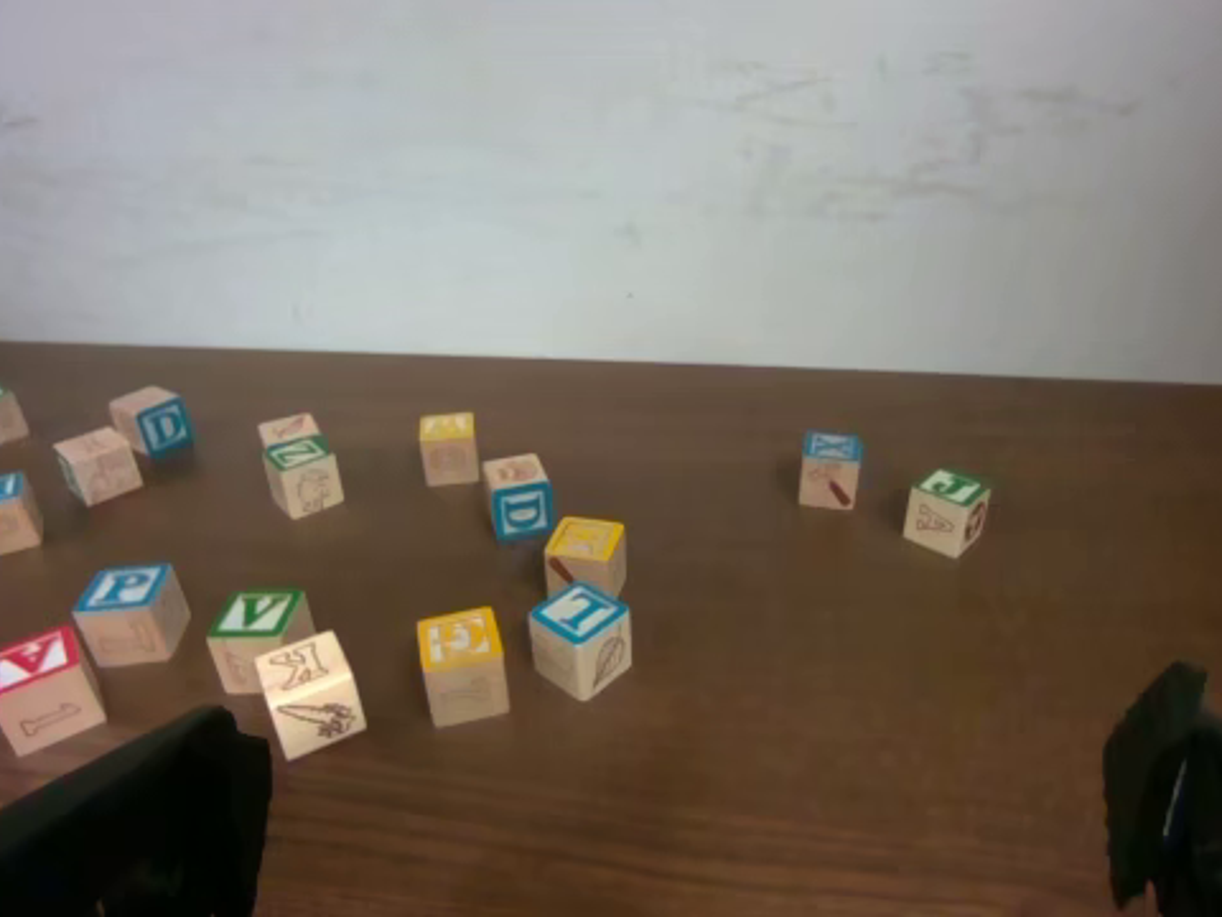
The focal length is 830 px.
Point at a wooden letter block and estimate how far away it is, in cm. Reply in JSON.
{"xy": [39, 689], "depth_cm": 31.0}
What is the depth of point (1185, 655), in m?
0.36
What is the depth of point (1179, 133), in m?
0.53
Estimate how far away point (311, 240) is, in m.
0.63
